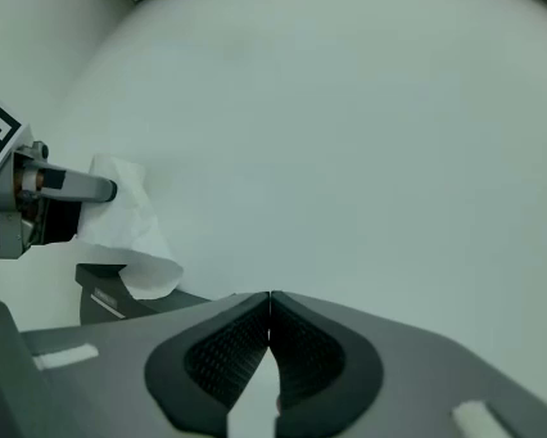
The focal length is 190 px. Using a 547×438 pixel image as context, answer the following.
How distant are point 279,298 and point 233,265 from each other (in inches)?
6.74

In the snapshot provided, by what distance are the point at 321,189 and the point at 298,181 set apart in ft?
0.11

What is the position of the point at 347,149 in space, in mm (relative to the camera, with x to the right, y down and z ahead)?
(101, -93, 243)

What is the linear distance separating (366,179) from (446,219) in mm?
119

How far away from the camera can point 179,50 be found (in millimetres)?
385

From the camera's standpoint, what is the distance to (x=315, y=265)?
235 mm

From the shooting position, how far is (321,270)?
23.2cm

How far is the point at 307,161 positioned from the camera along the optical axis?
0.834 feet

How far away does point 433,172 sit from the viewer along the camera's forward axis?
0.21 metres

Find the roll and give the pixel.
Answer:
(129, 220)

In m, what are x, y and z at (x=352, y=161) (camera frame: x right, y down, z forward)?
(0.105, -0.076, 0.240)

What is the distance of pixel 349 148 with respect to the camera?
0.24m

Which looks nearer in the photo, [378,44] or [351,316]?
[351,316]

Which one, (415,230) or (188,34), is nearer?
(415,230)

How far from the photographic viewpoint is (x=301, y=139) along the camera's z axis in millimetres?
262

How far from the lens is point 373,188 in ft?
0.75

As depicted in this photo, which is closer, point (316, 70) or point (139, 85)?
point (316, 70)

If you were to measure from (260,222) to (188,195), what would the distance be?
129 millimetres
